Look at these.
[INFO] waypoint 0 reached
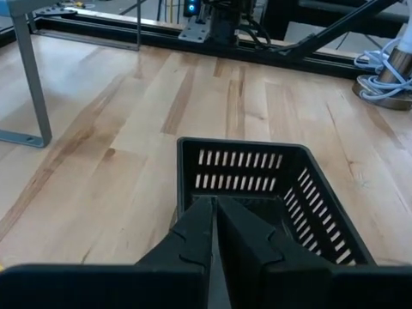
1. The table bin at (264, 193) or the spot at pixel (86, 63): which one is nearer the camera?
the table bin at (264, 193)
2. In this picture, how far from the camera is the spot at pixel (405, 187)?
30cm
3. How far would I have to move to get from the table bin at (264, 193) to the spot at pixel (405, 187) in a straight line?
16cm
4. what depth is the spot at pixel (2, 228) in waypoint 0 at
20cm
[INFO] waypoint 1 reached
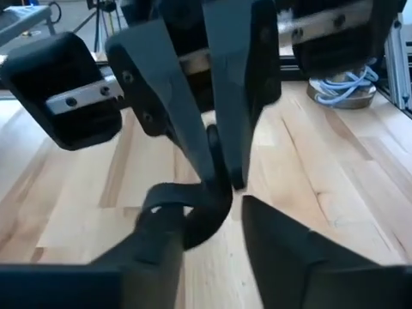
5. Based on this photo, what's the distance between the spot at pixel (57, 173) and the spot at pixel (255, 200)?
28cm
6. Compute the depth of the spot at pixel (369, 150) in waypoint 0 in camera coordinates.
35cm
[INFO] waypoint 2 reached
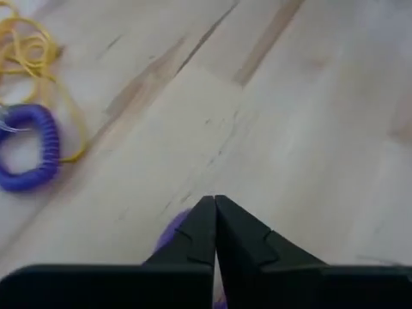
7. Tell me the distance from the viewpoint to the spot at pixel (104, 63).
19cm
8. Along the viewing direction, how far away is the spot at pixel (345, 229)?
15cm
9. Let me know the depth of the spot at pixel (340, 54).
20cm
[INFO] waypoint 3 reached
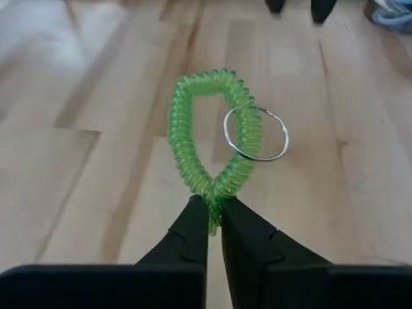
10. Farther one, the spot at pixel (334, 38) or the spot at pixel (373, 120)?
the spot at pixel (334, 38)
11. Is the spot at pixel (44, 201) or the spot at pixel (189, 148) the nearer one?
the spot at pixel (189, 148)
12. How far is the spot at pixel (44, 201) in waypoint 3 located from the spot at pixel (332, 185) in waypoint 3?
19cm
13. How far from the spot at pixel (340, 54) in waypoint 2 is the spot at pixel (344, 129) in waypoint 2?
6cm
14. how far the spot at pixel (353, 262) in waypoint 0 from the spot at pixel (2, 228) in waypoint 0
24cm
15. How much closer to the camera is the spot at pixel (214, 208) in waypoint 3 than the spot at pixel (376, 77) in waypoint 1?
35cm
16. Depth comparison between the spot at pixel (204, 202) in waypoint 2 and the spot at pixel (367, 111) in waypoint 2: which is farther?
the spot at pixel (367, 111) in waypoint 2
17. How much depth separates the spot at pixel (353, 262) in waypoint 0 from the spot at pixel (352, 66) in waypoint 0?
36cm
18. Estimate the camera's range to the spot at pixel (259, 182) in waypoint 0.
25cm
